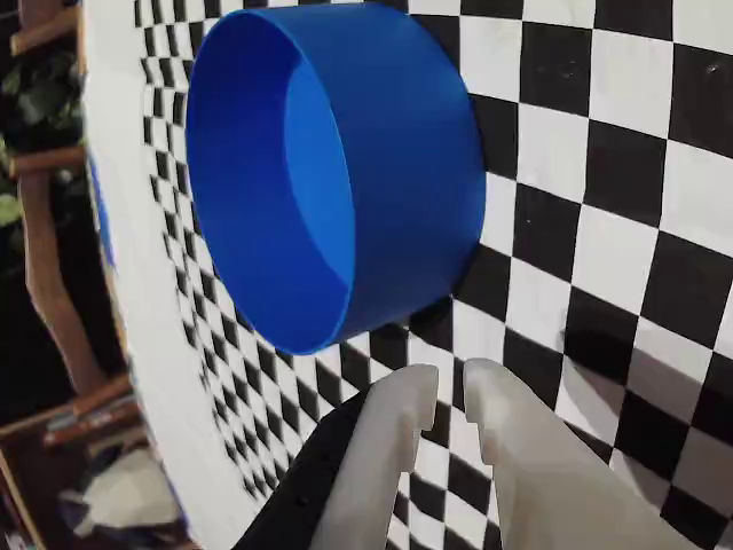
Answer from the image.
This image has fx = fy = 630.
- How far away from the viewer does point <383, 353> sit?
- ~8.7 in
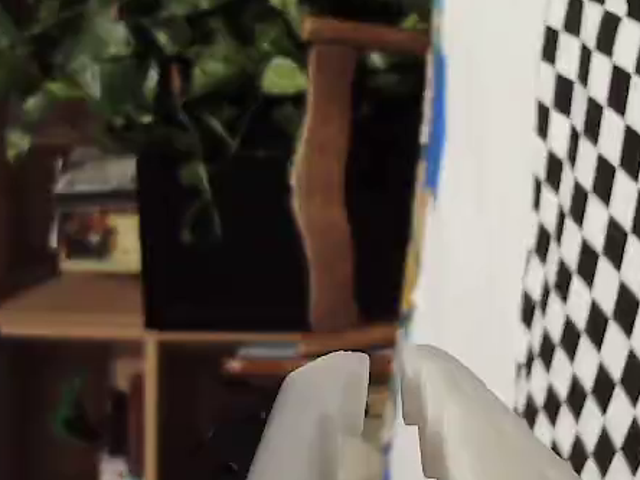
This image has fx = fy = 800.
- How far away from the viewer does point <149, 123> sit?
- ~43.7 in
